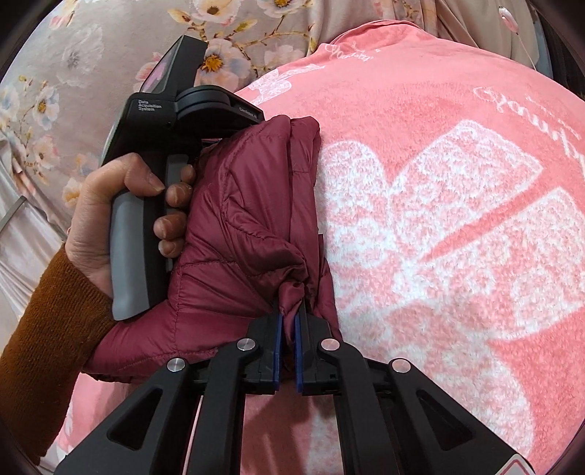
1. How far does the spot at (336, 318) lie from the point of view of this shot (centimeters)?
That's 11.8 cm.
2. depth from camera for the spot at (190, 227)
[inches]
Close to 5.2 in.
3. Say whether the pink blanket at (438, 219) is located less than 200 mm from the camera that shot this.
yes
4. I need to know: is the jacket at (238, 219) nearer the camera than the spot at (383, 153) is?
yes
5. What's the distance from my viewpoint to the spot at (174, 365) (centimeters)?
Somewhere near 6.4 cm.
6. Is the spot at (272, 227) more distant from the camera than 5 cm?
yes
